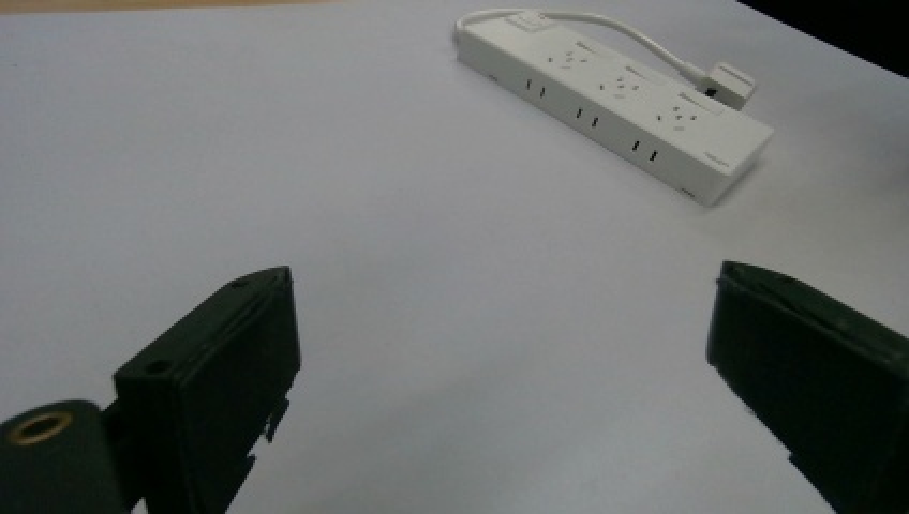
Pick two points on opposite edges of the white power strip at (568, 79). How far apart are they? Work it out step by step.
Physical size ≈ 21.6 cm
Edges: (463, 25), (745, 170)
Size in the image = √((745 − 463)² + (170 − 25)²) = 317 px
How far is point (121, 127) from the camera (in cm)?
24.5
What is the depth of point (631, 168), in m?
0.291
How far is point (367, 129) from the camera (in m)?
0.277
